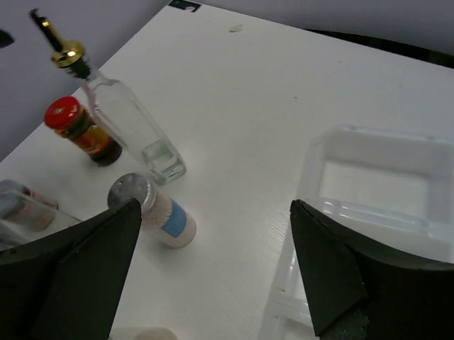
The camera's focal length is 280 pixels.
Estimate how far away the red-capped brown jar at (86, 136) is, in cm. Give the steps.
Actual span ≈ 14.4 cm
Endpoints: (52, 104), (114, 161)
Apparent span = √((114 - 52)² + (161 - 104)²) = 84 px
Distance from the camera = focal length · actual span / apparent span = 280 · 14.4 / 84 = 48.0 cm
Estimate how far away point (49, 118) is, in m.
0.45
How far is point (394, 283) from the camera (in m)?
0.06
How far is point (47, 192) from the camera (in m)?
0.56
